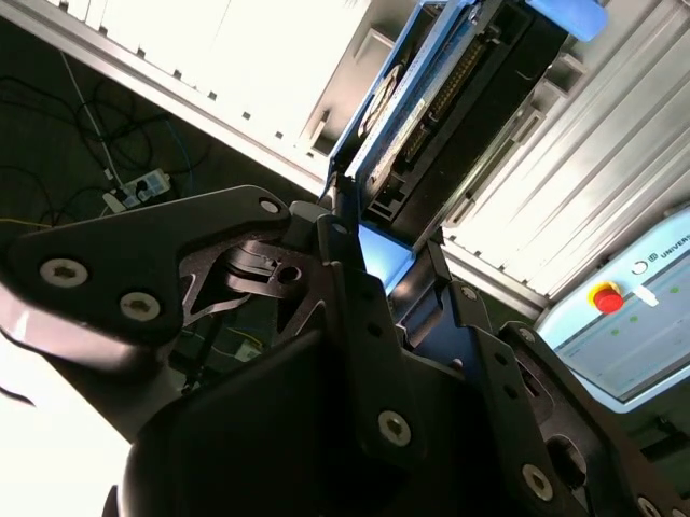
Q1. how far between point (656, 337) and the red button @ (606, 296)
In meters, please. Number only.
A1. 0.129

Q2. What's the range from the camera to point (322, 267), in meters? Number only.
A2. 0.102

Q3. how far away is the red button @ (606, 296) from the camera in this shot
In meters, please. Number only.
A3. 0.490

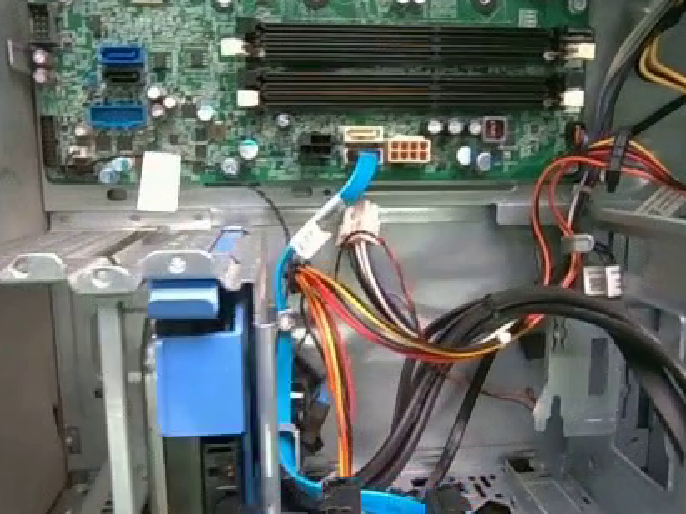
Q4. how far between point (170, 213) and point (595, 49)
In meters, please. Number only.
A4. 0.215

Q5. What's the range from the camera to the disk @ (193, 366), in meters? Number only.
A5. 0.165

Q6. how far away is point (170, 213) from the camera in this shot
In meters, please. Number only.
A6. 0.306

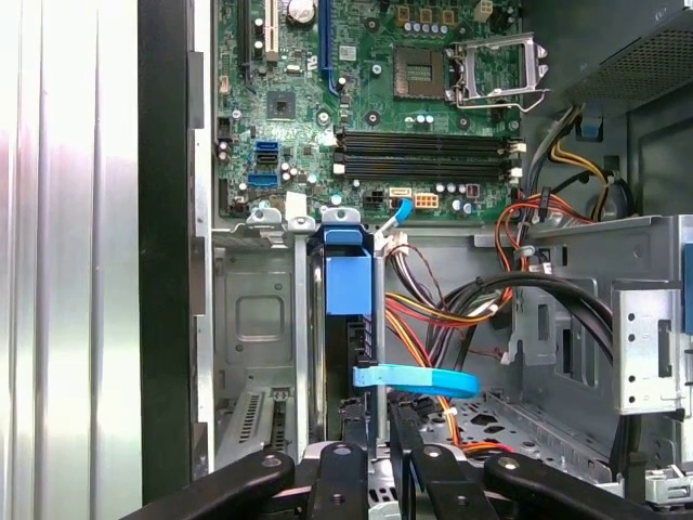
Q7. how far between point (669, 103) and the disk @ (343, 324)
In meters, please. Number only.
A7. 0.341

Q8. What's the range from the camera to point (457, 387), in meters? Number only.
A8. 0.191

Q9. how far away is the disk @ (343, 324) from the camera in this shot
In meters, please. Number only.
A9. 0.199

